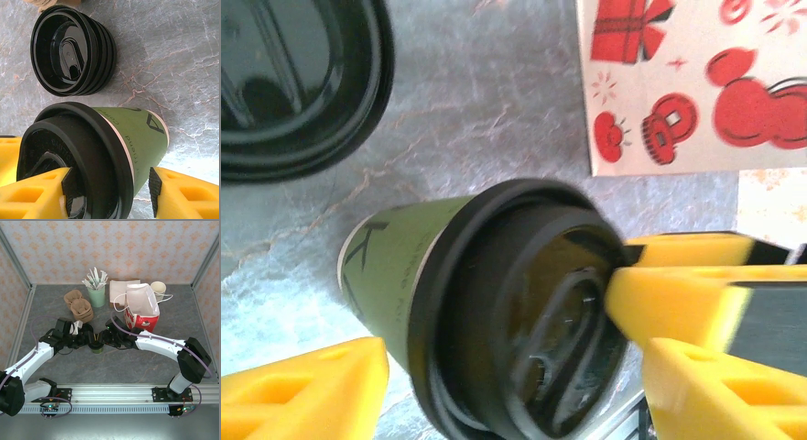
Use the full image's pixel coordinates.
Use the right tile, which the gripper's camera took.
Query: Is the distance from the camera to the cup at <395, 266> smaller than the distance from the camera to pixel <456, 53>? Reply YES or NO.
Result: YES
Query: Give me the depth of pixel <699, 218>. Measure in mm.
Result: 512
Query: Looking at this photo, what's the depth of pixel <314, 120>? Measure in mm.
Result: 123
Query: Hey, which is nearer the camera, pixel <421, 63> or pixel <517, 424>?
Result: pixel <517, 424>
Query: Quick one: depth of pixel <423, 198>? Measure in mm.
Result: 207
